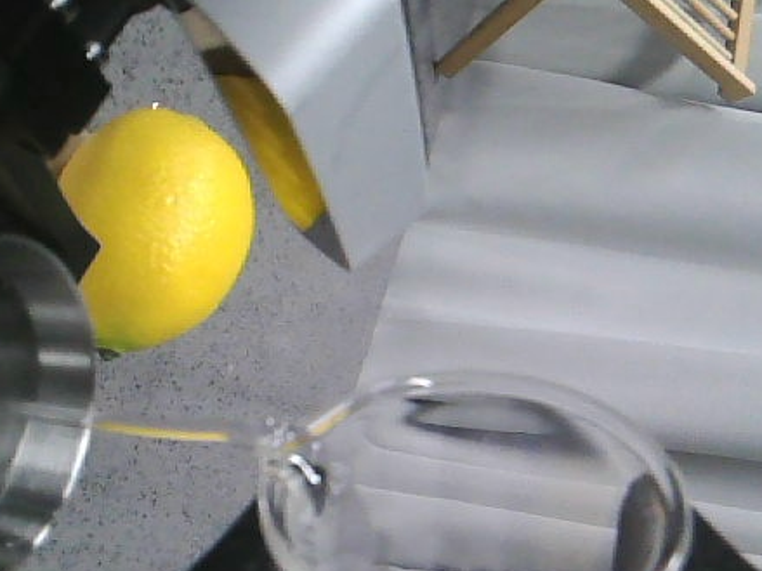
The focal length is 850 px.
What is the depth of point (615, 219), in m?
0.73
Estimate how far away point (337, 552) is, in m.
0.12
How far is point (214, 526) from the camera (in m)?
0.48
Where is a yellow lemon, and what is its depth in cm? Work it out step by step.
Position in the image: (157, 184)
Opposite edges: (140, 110), (184, 331)
Apparent size = √((184 - 140)² + (331 - 110)²) = 225 px
Physical size ≈ 7.6 cm
Depth = focal length · physical size / apparent size = 850 · 7.6 / 225 = 28.7 cm
